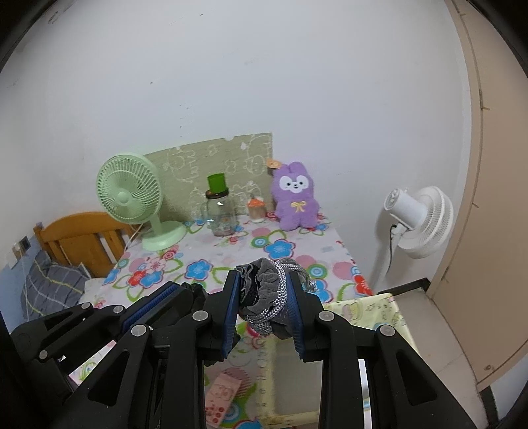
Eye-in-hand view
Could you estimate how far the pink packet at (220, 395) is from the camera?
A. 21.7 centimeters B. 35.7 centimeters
A
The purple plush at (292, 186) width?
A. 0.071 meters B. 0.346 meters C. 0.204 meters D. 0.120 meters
D
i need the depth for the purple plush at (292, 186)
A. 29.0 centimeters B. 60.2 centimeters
B
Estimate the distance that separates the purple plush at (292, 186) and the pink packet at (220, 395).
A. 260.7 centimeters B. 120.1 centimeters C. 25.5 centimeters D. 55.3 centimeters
D
